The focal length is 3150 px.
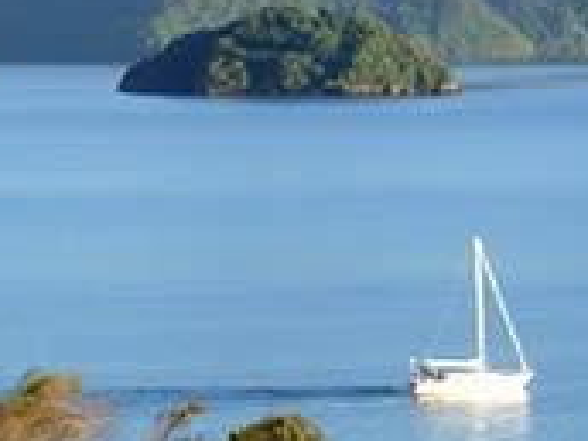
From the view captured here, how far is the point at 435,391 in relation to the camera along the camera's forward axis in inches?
2622

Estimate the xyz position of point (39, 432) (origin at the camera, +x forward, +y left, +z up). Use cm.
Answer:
(3307, 264, -220)

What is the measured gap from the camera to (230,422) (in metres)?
61.9

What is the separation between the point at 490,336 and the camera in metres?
79.4

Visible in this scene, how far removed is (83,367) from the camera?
7147cm

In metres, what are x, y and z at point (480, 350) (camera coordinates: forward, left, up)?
(70.78, -4.18, -2.92)

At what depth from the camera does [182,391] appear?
220ft

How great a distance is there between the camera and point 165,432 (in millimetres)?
34907

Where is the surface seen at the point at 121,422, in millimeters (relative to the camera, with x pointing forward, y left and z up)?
(59609, 3231, -3784)

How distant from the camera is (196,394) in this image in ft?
220

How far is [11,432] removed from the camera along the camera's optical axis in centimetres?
3293

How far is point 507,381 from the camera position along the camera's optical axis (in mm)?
67070
